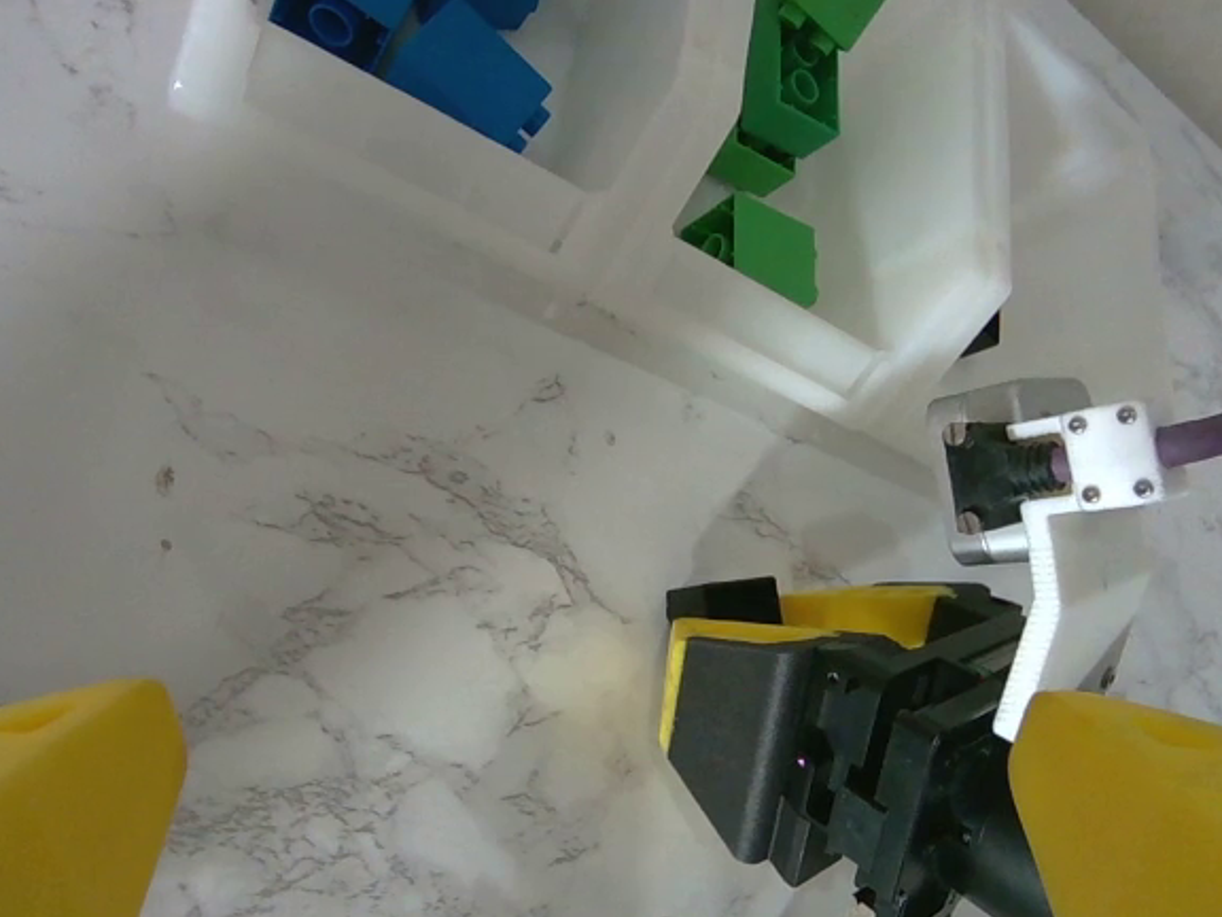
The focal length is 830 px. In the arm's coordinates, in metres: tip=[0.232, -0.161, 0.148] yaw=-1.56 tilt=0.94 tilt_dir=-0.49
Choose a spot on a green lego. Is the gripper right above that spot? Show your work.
Green lego: pixel (743, 232)
Going straight down, the gripper lands at: (292, 707)
Offset right in the picture ≈ 0.125 m
Offset up in the picture ≈ 0.157 m
Picture right, in the arm's axes = (cos(yaw), sin(yaw)) = (cos(-1.56), sin(-1.56)) = (0.011, -1.000)
Picture up, in the arm's axes = (-sin(yaw), cos(yaw)) = (1.000, 0.011)
Move = offset right * picture right + offset up * picture up = 0.125 * (0.011, -1.000) + 0.157 * (1.000, 0.011) = (0.158, -0.123) m
Goal = tip + move = (0.232, -0.161) + (0.158, -0.123) = (0.390, -0.284) m
Distance to move = sqrt(0.158^2 + (-0.123)^2) = 0.200 m
Lined up (within 0.02 m)? 0.200 >= 0.02, so no
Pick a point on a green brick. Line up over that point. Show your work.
Green brick: pixel (790, 109)
Going straight down, the gripper lands at: (292, 707)
Offset right in the picture ≈ 0.137 m
Offset up in the picture ≈ 0.204 m
Picture right, in the arm's axes = (cos(yaw), sin(yaw)) = (cos(-1.56), sin(-1.56)) = (0.011, -1.000)
Picture up, in the arm's axes = (-sin(yaw), cos(yaw)) = (1.000, 0.011)
Move = offset right * picture right + offset up * picture up = 0.137 * (0.011, -1.000) + 0.204 * (1.000, 0.011) = (0.206, -0.135) m
Goal = tip + move = (0.232, -0.161) + (0.206, -0.135) = (0.438, -0.296) m
Distance to move = sqrt(0.206^2 + (-0.135)^2) = 0.246 m
Lined up before moving (within 0.02 m)? 0.246 >= 0.02, so no
